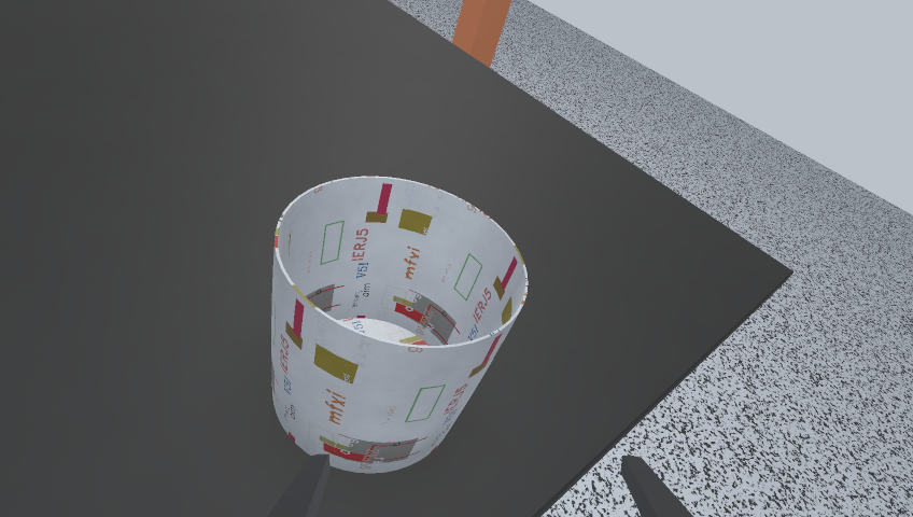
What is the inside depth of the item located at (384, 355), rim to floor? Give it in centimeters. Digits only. 12.4
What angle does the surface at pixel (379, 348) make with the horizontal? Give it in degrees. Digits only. 89
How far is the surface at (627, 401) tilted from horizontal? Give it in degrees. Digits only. 0
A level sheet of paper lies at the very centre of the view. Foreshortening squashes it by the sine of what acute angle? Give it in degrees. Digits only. 38
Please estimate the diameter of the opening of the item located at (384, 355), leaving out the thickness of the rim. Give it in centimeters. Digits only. 13.6
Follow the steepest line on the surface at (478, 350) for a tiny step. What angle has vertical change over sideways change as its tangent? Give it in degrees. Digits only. 88
